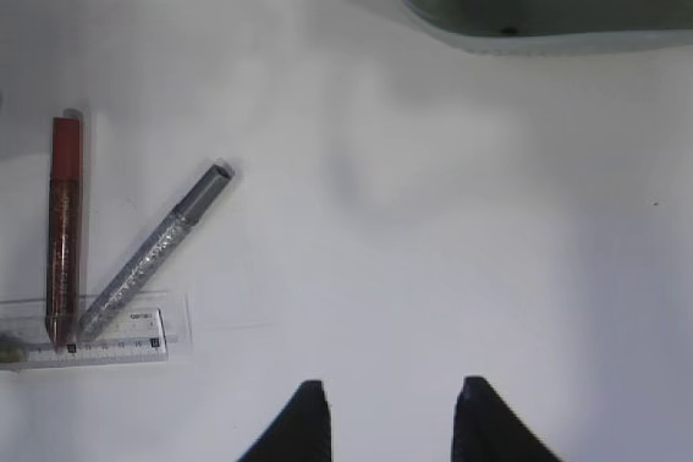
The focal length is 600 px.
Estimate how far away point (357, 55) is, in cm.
29.7
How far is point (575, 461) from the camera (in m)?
0.310
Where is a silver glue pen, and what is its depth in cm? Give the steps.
Position in the image: (172, 231)
Edge pixels: (79, 338), (226, 168)
Span in pixels = sqrt((226 - 79)^2 + (338 - 168)^2) = 225 px
Actual span: about 12.7 cm
Depth = focal length * actual span / span in pixels = 600 * 12.7 / 225 = 33.9 cm
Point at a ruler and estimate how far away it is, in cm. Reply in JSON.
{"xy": [135, 339], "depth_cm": 32.7}
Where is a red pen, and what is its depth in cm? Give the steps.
Position in the image: (66, 133)
Edge pixels: (60, 349), (67, 118)
Span in pixels = sqrt((67 - 60)^2 + (349 - 118)^2) = 231 px
Actual span: about 12.5 cm
Depth = focal length * actual span / span in pixels = 600 * 12.5 / 231 = 32.5 cm
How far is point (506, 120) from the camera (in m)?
0.290
